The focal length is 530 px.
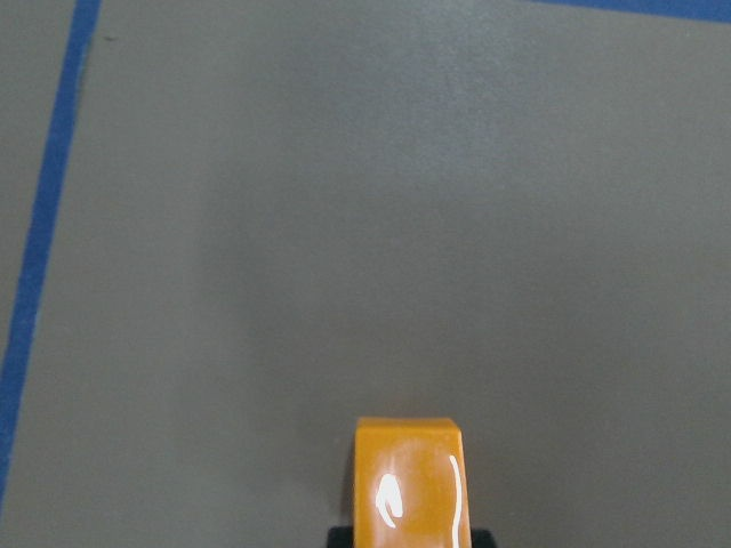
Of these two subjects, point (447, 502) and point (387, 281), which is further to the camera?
point (387, 281)

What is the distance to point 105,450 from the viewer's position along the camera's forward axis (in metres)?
0.18

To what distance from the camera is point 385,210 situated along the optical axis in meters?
0.19

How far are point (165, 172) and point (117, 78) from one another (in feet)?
0.14

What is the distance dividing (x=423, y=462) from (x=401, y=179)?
97 mm

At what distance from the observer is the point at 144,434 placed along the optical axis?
7.23 inches

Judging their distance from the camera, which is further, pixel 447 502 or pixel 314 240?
pixel 314 240

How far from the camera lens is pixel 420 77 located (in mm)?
194

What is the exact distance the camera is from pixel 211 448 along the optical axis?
0.599ft

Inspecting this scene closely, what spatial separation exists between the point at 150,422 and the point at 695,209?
206 mm

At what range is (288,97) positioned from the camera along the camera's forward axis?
19.5 centimetres

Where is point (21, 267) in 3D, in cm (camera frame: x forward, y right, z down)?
(19.0, -12.5, -0.2)

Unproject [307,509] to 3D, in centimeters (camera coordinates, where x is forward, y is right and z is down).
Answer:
(18.0, -2.0, 8.1)

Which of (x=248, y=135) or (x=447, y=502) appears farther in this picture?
(x=248, y=135)

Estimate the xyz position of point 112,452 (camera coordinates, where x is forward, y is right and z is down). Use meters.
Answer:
(0.183, -0.088, 0.063)

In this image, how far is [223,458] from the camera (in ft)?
0.60

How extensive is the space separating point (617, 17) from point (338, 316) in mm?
151

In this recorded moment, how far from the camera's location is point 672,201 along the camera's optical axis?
0.19 meters

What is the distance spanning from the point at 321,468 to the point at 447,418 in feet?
0.15

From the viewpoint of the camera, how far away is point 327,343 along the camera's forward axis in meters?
0.18

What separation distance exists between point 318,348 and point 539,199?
3.74 inches
